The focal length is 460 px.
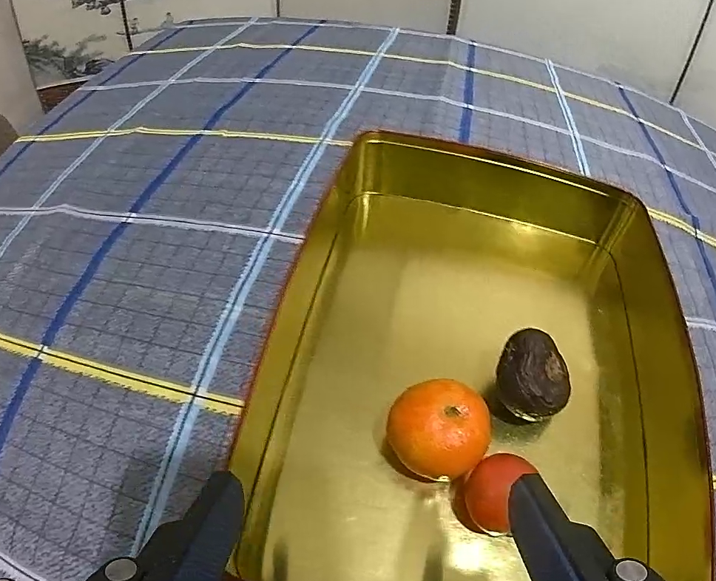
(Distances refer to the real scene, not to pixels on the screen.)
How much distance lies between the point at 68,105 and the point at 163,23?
2.996 ft

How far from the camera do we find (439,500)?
0.550 feet

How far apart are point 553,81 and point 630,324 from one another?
14.86 inches

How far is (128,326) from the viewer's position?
0.721ft

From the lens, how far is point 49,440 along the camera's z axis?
17.5cm

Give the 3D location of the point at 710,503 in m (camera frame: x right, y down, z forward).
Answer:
(0.132, 0.074, 0.117)

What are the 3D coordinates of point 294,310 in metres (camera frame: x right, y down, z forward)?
(-0.027, 0.008, 0.190)

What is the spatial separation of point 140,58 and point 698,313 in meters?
0.66

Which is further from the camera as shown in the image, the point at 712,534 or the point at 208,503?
the point at 712,534

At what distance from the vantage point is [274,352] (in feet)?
0.54

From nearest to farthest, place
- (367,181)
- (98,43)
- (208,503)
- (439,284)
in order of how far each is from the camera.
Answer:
(208,503) → (439,284) → (367,181) → (98,43)

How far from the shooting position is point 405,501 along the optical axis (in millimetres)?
167

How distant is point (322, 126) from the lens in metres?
0.35

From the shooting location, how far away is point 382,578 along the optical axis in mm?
146

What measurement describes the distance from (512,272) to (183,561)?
22.9cm

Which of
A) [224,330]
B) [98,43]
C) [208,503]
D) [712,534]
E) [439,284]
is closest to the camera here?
[208,503]

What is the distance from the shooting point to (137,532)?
0.498 feet

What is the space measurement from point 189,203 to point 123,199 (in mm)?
56

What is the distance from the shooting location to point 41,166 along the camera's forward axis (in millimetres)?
331

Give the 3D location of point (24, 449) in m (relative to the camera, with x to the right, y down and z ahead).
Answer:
(-0.167, 0.071, 0.170)

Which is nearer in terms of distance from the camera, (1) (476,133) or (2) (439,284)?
(2) (439,284)

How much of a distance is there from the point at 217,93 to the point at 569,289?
356 mm

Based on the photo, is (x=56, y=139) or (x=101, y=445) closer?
(x=101, y=445)
